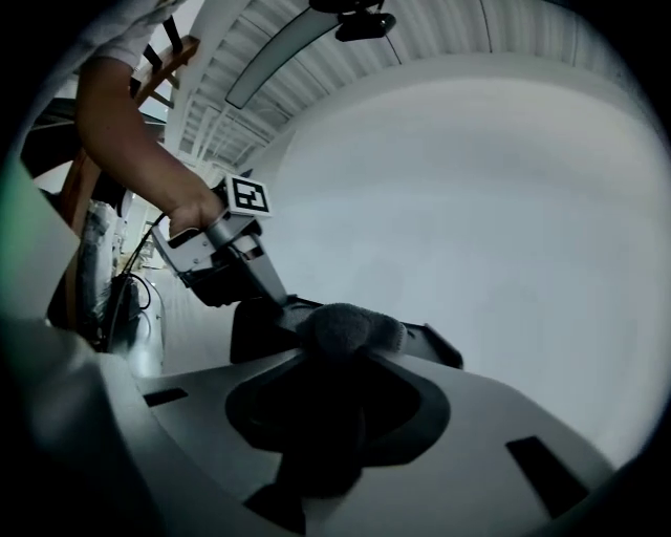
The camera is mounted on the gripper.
**Of the two, the spot at (461, 168) and the spot at (252, 221), which is closest to the camera?**
The spot at (252, 221)

**What's the distance from my viewpoint to the spot at (399, 166)? Answer in millimeters.**
~539mm

**Which has the larger distance to the camera, the spot at (408, 312) or the spot at (393, 237)?**
The spot at (393, 237)

**So how far away from us is the spot at (456, 294) in this picture? Answer in millimeters.**
~374mm

**What's the length of the vector from the spot at (461, 168) to the spot at (393, 237)? Answer in millimeters.**
~351mm

**Compute the depth of the spot at (433, 159) in camera coordinates. Answer in millimeters.**
~461mm

